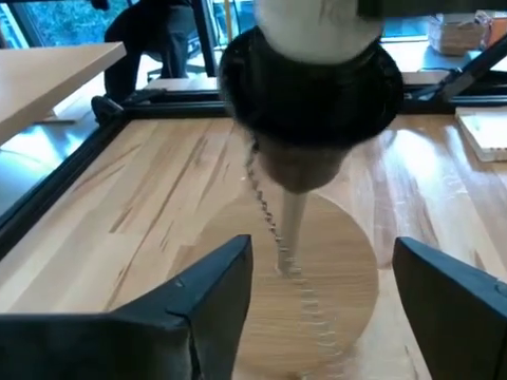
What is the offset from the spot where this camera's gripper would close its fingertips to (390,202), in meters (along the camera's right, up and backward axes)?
(0.130, 0.005, -0.256)

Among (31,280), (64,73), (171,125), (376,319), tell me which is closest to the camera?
(376,319)

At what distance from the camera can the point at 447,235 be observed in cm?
31.6

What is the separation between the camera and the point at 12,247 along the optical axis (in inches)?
15.47

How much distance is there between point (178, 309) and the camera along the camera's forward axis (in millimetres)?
63

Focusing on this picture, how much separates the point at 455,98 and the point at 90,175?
1.780 feet

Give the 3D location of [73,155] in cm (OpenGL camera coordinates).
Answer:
(-25.3, 4.8, -50.8)

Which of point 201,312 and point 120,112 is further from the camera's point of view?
point 120,112

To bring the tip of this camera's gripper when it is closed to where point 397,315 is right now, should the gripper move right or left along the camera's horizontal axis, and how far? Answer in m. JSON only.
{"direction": "right", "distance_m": 0.095}

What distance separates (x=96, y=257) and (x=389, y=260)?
290 mm

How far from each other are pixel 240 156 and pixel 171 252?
17.7cm

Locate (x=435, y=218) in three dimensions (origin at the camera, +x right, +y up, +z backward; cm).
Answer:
(18.9, -2.9, -33.7)

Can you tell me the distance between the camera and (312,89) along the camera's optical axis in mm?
116

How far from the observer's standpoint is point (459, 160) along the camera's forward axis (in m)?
0.405

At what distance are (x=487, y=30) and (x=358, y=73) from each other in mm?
2910

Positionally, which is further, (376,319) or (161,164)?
(161,164)

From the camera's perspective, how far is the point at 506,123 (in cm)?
43.0

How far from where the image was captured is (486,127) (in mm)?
429

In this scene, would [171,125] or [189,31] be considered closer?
[171,125]

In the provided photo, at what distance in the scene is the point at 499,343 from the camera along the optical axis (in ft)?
0.181

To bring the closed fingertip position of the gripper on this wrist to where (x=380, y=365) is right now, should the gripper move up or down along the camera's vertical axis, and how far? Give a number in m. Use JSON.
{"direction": "down", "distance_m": 0.107}

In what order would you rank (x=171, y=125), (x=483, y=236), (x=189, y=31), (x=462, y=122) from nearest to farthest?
1. (x=483, y=236)
2. (x=462, y=122)
3. (x=171, y=125)
4. (x=189, y=31)

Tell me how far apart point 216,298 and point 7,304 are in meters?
0.346

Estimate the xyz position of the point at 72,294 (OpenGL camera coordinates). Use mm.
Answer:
(-165, -97, -329)

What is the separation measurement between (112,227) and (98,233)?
0.016m

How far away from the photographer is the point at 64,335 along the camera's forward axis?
0.038 m

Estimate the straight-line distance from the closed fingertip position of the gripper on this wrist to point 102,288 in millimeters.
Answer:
284
